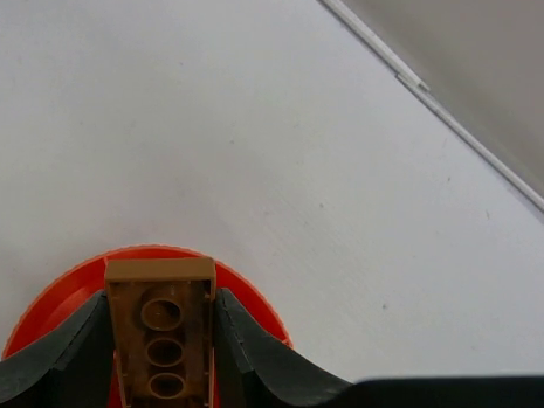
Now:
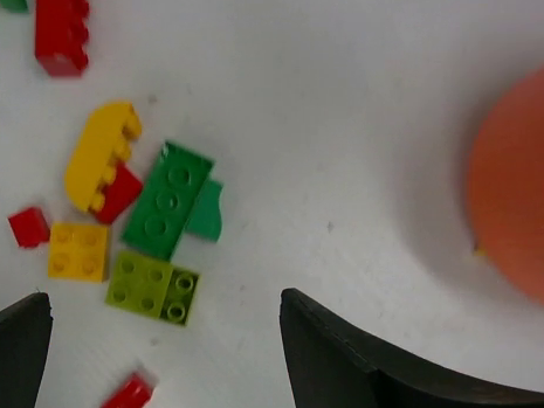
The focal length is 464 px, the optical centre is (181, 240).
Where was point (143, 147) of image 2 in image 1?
out of view
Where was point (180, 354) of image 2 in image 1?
out of view
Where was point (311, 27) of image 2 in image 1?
out of view
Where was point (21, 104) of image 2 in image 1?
out of view
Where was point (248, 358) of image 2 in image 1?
out of view
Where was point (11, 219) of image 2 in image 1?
out of view
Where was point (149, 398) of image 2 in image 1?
out of view
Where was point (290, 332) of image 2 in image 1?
on the gripper
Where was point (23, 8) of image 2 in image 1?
out of view
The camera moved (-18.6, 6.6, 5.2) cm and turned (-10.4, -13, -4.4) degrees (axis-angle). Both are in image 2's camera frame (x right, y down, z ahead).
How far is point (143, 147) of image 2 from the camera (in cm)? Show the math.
Same point in image 1: out of view, so can't triangulate
Estimated depth ≈ 27.5 cm
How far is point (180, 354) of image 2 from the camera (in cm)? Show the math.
Same point in image 1: out of view, so can't triangulate
Estimated depth ≈ 27.0 cm
